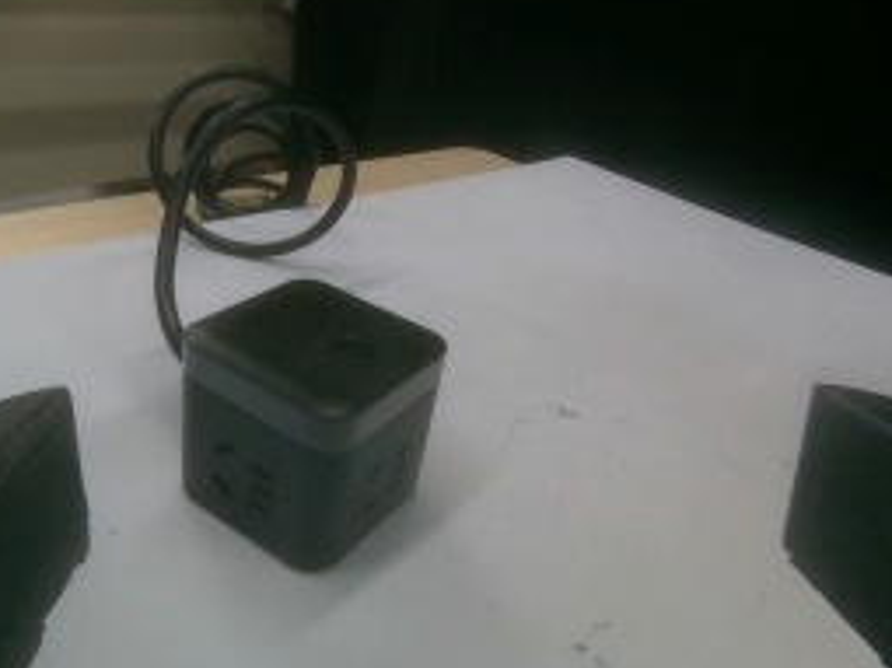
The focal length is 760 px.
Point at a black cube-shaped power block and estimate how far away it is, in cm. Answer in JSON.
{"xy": [313, 368], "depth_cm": 20.3}
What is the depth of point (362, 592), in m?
0.21
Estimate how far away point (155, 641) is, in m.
0.19
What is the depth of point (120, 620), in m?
0.20
